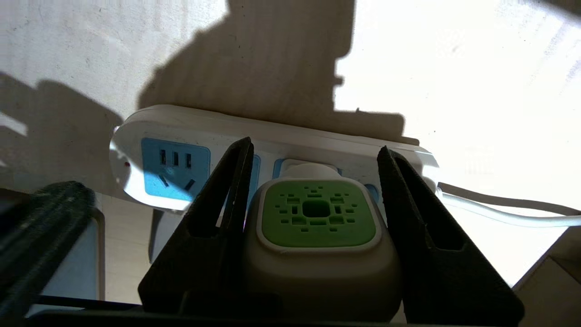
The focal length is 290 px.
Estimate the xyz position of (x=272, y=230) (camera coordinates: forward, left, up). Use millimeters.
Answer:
(78, 5, -18)

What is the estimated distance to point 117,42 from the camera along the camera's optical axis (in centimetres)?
15.4

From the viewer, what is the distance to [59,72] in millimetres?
161

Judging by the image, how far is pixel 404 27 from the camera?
0.151m

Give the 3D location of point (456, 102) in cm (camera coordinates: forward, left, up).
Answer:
(16.7, -9.5, 3.5)

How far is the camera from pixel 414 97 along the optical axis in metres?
0.165

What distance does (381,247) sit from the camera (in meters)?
0.077

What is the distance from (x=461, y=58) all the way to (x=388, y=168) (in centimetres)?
9.7

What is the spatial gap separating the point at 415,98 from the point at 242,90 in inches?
3.87

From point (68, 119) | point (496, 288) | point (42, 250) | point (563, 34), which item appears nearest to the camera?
point (496, 288)

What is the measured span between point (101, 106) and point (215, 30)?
0.082m

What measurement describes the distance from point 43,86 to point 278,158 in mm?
145

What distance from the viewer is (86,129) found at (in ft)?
0.577

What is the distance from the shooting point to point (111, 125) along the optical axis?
17.4 centimetres

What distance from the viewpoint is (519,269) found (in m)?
0.220

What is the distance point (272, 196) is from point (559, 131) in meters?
0.189

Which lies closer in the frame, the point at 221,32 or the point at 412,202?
the point at 412,202

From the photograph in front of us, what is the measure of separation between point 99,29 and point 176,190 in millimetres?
95

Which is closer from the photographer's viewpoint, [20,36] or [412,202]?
[412,202]

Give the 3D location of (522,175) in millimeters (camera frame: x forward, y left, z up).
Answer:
(186, -149, -8)

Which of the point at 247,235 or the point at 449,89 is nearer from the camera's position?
the point at 247,235

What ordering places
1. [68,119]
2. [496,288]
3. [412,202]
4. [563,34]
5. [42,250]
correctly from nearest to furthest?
[496,288], [412,202], [42,250], [563,34], [68,119]

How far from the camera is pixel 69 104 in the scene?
16.9cm
